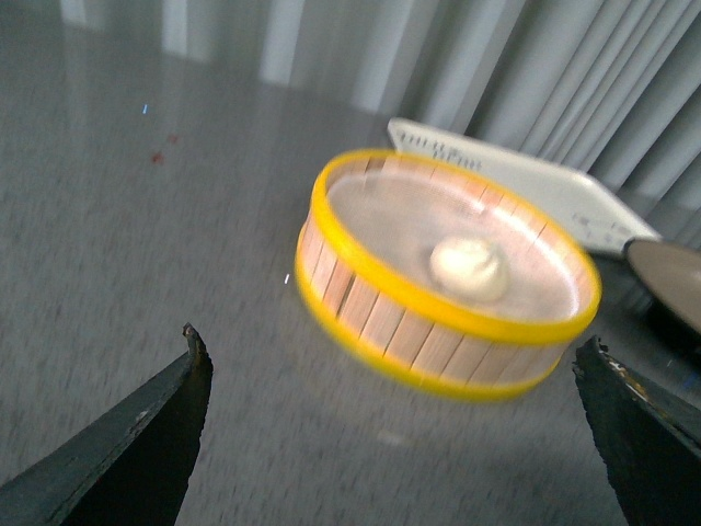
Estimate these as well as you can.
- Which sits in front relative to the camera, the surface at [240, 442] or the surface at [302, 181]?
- The surface at [240, 442]
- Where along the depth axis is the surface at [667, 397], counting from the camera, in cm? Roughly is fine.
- 8 centimetres
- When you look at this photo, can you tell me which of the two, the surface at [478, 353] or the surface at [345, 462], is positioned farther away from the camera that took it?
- The surface at [478, 353]
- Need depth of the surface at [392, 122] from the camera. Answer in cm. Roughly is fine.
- 69 centimetres
